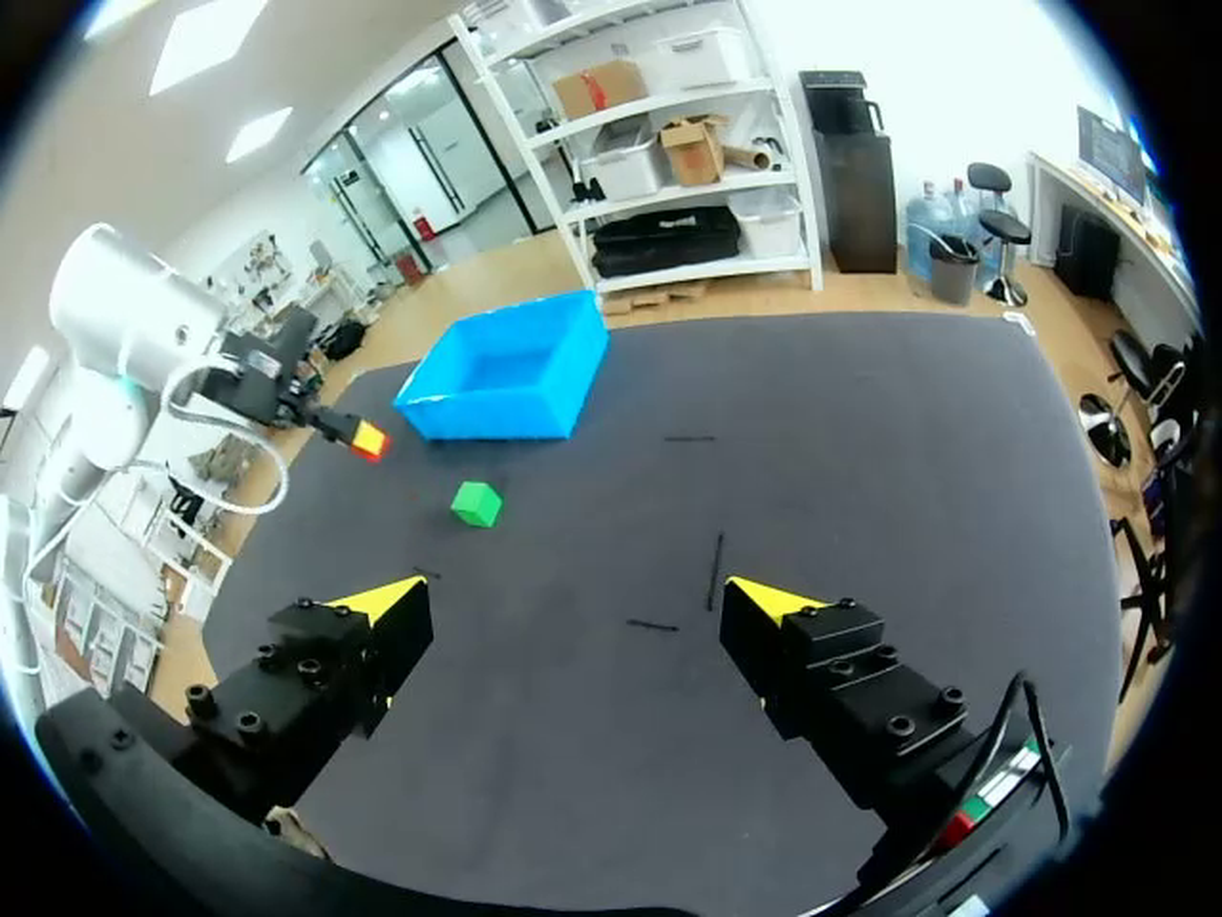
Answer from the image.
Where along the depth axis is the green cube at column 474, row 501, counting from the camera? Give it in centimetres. 35.6 centimetres or so.
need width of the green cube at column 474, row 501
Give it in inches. Roughly 1.9 inches.
